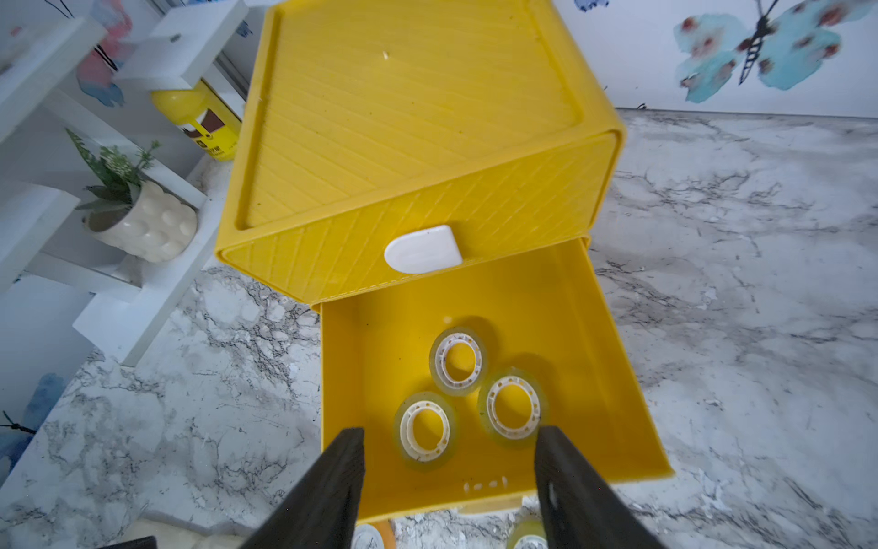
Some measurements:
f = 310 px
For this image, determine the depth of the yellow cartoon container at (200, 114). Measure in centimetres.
45.4
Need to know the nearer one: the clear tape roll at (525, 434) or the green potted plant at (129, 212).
clear tape roll
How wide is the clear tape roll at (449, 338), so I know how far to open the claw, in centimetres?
4.2
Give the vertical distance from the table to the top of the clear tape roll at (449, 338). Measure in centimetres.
9.7
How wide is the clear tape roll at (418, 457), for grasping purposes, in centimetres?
4.4
